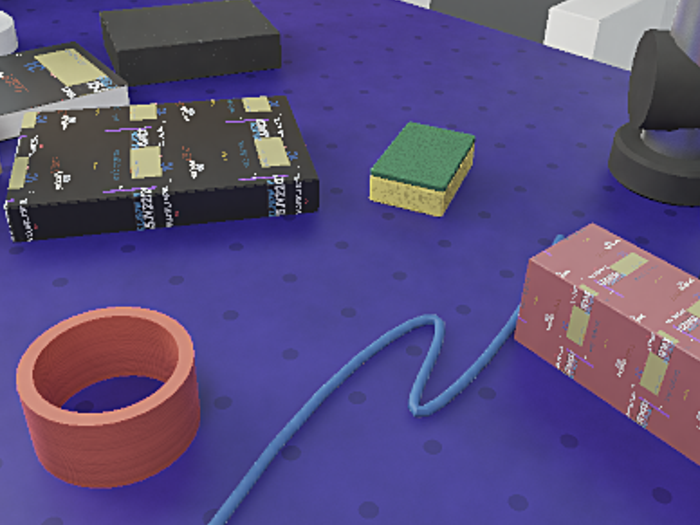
What is the distance between the camera and the sponge seen at <423, 168>?

Looks like 0.656 m.

The book seen at <157, 168> — depth?

The camera is 0.642 m from the book seen at <157, 168>.

Tell me the distance from the viewpoint to pixel <156, 112>.

Approximately 0.722 m.

Is it the case that pixel <148, 367> lies farther from the camera than pixel <648, 80>?

no

Which is at less depth: pixel <9, 121> or pixel <94, 181>?

pixel <94, 181>

What's the range from the camera to pixel <60, 489>?

Somewhere near 0.431 m.

From the camera, how far is pixel <433, 204>?

It's 0.646 m away.

